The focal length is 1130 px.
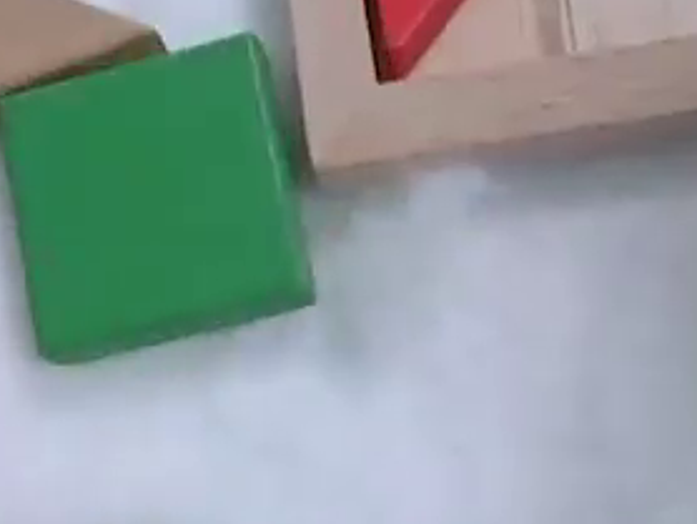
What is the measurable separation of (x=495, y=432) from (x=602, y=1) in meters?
0.056

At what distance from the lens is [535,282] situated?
13.9 cm

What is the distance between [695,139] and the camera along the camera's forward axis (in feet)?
0.463

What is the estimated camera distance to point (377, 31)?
14.4cm

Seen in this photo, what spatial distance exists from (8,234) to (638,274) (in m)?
0.080

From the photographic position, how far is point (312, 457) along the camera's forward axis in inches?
5.38

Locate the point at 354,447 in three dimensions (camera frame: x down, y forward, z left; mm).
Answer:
(23, 136, -1)

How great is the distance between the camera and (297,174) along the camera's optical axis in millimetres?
147

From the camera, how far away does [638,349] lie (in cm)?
13.6

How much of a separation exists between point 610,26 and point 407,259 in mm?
39

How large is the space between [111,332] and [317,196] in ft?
0.102

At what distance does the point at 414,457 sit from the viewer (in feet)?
0.444

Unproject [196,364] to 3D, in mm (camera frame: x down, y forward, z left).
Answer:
(13, 142, 19)

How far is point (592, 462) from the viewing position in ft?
0.435

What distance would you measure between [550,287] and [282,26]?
49mm

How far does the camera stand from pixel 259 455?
0.138 m

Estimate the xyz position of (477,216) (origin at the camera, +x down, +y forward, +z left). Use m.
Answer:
(-0.006, 0.142, -0.016)
